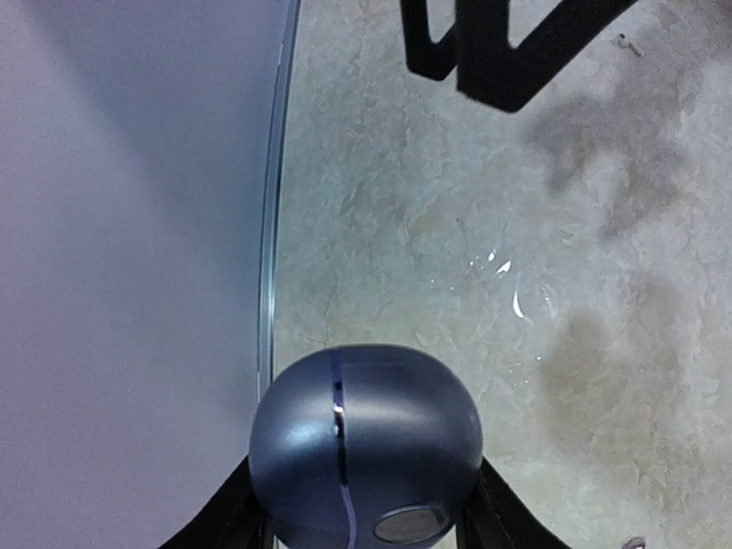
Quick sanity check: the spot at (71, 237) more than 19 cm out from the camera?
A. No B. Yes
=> B
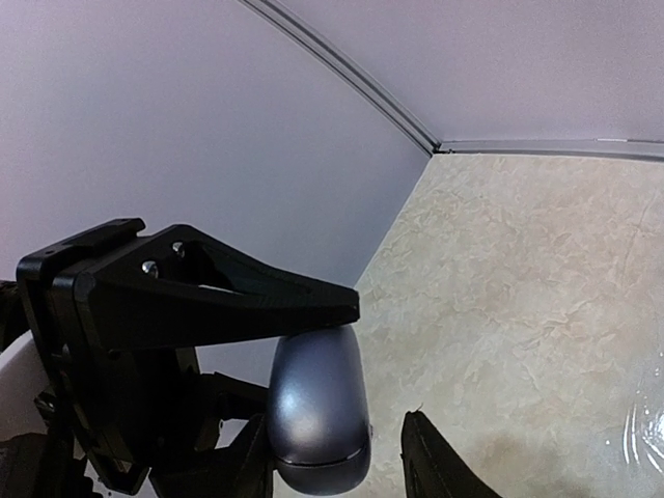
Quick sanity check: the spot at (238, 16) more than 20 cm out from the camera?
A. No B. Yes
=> B
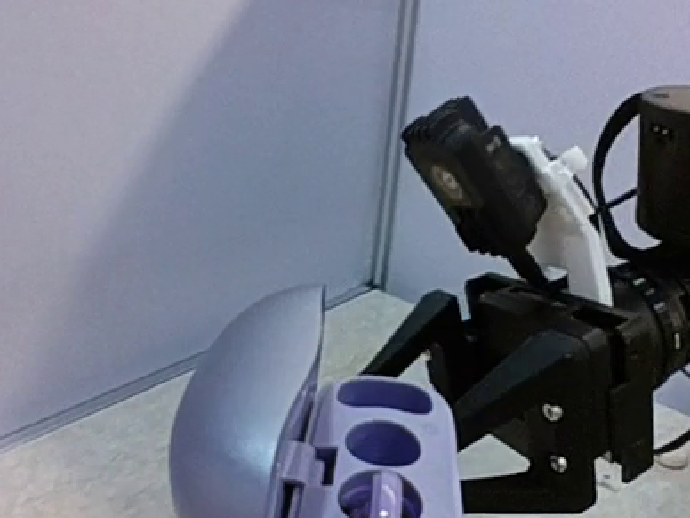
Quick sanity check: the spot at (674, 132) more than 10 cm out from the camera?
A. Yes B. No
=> A
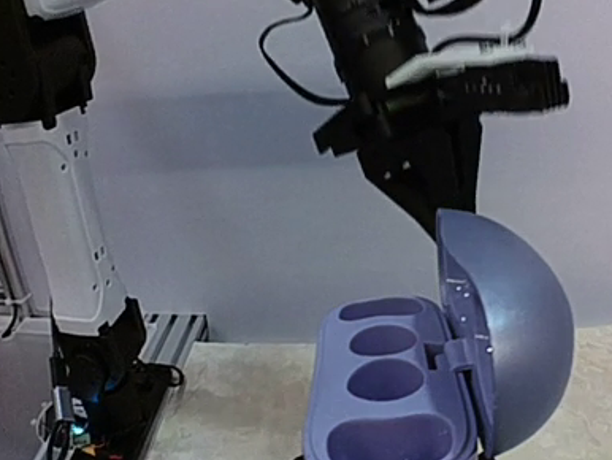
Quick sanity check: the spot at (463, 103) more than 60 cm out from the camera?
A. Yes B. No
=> B
